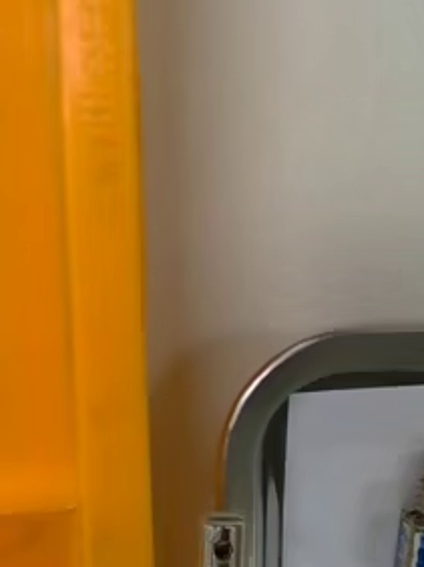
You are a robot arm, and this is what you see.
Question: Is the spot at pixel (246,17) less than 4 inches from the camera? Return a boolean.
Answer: False

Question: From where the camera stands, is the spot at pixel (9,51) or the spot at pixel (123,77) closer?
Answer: spot at pixel (123,77)

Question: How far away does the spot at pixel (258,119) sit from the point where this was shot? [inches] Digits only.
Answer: 9

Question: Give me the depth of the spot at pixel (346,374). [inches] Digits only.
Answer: 10

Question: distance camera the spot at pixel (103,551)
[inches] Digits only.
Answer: 7

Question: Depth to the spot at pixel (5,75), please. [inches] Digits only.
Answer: 9

